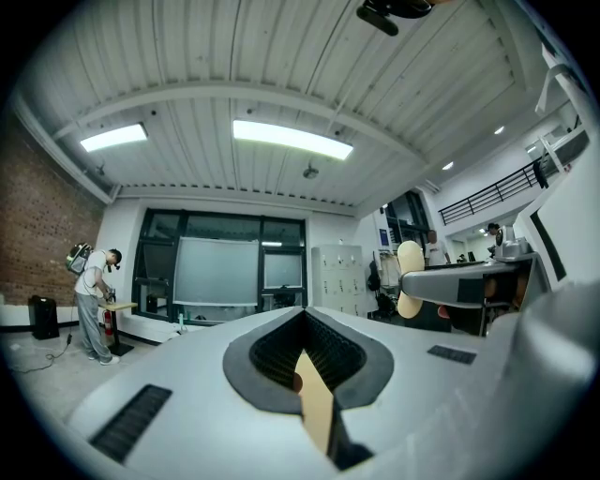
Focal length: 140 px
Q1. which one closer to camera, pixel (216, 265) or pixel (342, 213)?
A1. It's pixel (216, 265).

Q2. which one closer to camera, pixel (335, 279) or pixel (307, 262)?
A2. It's pixel (335, 279).

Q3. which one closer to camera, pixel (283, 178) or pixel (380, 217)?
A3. It's pixel (283, 178).

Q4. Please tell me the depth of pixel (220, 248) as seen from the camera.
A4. It's roughly 8.0 feet from the lens.

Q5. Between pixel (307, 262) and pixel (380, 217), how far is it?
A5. Roughly 8.1 feet.

